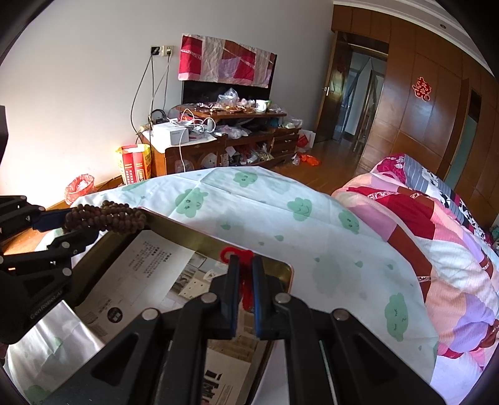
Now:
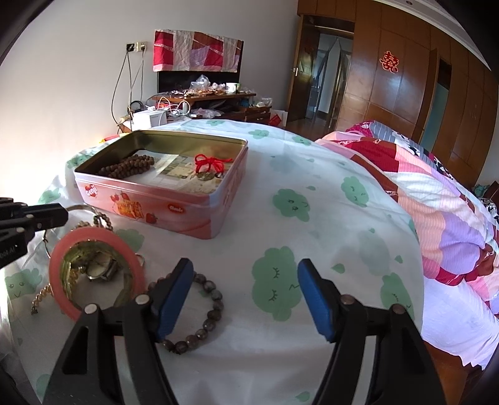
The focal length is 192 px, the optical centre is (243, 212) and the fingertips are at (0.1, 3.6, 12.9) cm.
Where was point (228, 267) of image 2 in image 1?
out of view
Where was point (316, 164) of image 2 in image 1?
[363, 271]
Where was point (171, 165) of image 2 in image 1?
[185, 274]
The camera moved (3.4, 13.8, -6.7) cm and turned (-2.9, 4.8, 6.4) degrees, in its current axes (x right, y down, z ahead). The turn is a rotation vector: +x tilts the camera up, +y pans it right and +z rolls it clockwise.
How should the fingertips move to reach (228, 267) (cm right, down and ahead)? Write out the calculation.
Match in image 1: out of view, so can't triangulate
Estimated depth: about 14.9 cm
Right of the camera: about -1.2 cm
Down from the camera: about 4.5 cm
Offset = (right, down, depth) - fingertips = (-1.2, 4.5, 14.9) - (0.1, 3.6, 12.9) = (-1.3, 0.9, 2.0) cm
Between the fingers? no
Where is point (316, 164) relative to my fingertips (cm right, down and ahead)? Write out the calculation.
Match in image 1: (363, 271)
Lens distortion: too large to triangulate
Estimated depth: about 30.8 cm
Right of the camera: about 12.5 cm
Down from the camera: about -8.3 cm
Offset = (right, down, depth) - fingertips = (12.5, -8.3, 30.8) - (0.1, 3.6, 12.9) = (12.4, -11.9, 17.9) cm
Between the fingers? no
